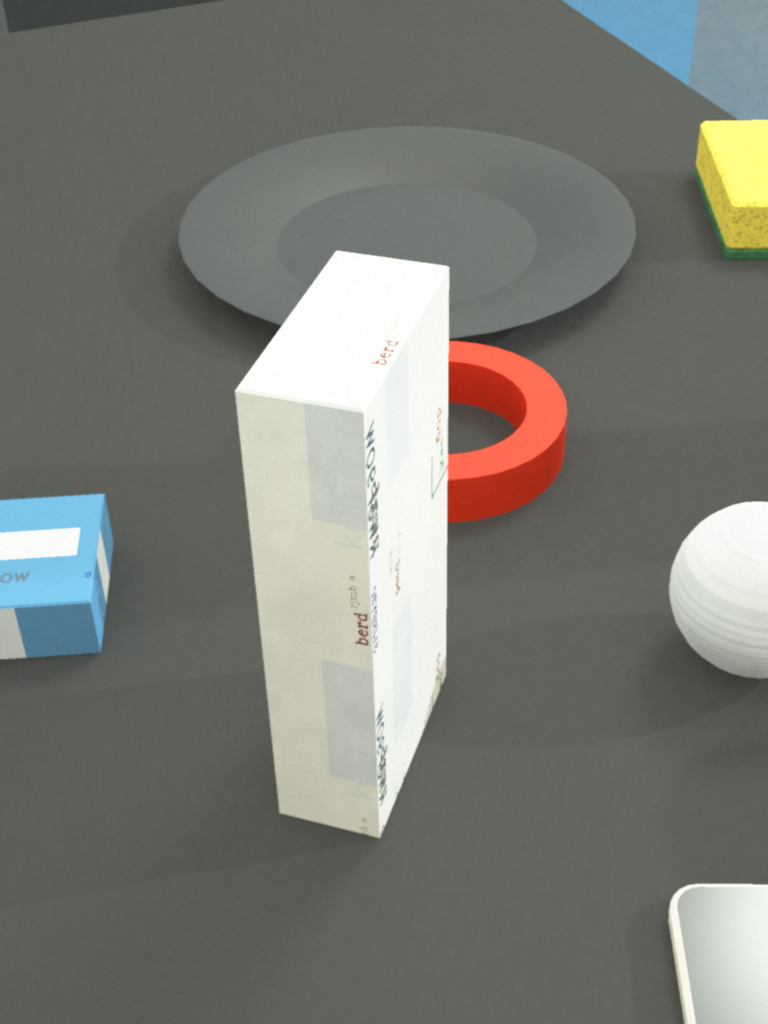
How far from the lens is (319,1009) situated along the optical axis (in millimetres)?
438

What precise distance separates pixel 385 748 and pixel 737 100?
179.0 cm

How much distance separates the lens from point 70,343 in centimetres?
74.7

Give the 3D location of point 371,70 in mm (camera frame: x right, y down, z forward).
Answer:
(-9, -325, 1034)

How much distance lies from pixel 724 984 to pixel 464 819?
0.345ft

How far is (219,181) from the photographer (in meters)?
0.856

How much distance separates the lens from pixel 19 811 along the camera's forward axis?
501 mm

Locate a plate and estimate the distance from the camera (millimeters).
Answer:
(414, 206), 853 millimeters

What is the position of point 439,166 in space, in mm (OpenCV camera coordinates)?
(35, -217, 885)

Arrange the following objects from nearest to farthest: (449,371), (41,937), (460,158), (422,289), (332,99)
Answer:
(422,289) < (41,937) < (449,371) < (460,158) < (332,99)

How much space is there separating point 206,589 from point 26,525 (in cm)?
7.9

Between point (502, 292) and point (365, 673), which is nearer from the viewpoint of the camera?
point (365, 673)

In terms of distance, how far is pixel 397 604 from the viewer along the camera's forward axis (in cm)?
45.1

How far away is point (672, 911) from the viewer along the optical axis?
17.88 inches

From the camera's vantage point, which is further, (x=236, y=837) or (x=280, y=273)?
(x=280, y=273)

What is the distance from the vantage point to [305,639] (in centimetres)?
43.7

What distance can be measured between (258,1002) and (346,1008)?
0.028 meters

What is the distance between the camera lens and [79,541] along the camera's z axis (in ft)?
1.881
